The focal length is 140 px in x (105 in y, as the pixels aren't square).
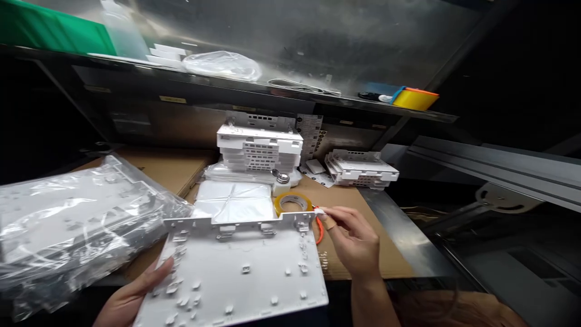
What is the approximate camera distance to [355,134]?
2.024 ft

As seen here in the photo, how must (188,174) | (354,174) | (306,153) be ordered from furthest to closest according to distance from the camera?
1. (306,153)
2. (354,174)
3. (188,174)

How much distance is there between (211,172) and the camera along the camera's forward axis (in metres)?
0.490

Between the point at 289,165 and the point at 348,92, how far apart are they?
0.370 metres

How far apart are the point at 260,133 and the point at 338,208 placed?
0.307 meters

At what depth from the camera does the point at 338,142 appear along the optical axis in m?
0.643

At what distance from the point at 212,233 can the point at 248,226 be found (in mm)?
56

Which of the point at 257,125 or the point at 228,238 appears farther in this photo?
the point at 257,125

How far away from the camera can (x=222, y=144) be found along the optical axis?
0.377 meters

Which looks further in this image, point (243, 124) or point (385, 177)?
point (385, 177)

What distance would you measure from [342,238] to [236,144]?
1.168ft

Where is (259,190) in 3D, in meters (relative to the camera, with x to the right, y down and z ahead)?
(-0.098, 0.114, 0.485)

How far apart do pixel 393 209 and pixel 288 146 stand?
19.94 inches

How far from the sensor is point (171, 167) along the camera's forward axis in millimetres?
508

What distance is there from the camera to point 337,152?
62.8cm

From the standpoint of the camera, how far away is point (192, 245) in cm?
21.2

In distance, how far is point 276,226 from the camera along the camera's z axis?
0.252 metres

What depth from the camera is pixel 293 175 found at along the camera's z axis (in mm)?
538

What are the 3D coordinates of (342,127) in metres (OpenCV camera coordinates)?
(0.228, -0.208, 0.602)

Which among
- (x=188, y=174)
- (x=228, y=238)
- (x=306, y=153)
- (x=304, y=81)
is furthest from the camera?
(x=306, y=153)

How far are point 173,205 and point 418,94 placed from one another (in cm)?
67.5

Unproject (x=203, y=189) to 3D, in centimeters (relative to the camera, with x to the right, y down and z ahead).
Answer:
(-27.5, 10.8, 45.9)

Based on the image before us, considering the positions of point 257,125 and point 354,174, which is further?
point 354,174
